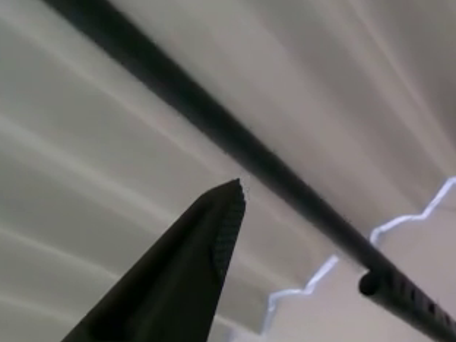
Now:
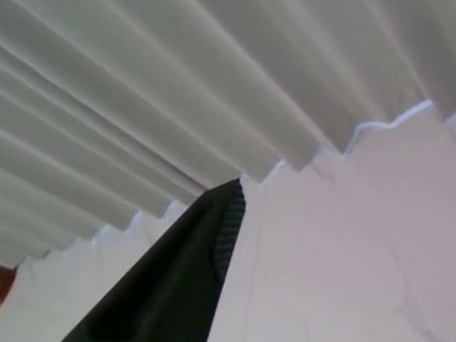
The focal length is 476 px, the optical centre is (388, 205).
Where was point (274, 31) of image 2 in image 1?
[147, 243]
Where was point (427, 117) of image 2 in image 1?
[339, 269]
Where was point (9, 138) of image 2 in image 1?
out of view
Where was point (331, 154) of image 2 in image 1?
[249, 336]
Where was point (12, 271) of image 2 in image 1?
out of view
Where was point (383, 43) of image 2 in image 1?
[271, 219]
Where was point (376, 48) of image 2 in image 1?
[265, 226]
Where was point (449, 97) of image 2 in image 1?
hidden
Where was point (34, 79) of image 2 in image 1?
out of view
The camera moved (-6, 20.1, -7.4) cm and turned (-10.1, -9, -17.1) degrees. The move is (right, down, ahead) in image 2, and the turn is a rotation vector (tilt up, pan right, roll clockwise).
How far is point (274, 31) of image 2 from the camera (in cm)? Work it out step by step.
In image 1: (147, 243)
Lens distortion: small
With the camera's turn undone = (147, 243) rotated by (10.1, 9, 17.1) degrees = (243, 102)
Disparity in y = 102 - 31 = 71 px
Pixels from centre = 102 - 205 = -103 px
Depth = (focal length × move down - pixels from centre × move ahead) / disparity = (476 × 20.1 - (-103) × (-7.4)) / 71 = (9567.6 - 762.2) / 71 = 8805.4 / 71 = 124.0 cm
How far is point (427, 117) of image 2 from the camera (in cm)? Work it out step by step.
In image 1: (339, 269)
Lens distortion: small
With the camera's turn undone = (339, 269) rotated by (10.1, 9, 17.1) degrees = (409, 180)
Disparity in y = 180 - 117 = 63 px
Pixels from centre = 180 - 205 = -25 px
Depth = (focal length × move down - pixels from centre × move ahead) / disparity = (476 × 20.1 - (-25) × (-7.4)) / 63 = (9567.6 - 185) / 63 = 9382.6 / 63 = 148.9 cm
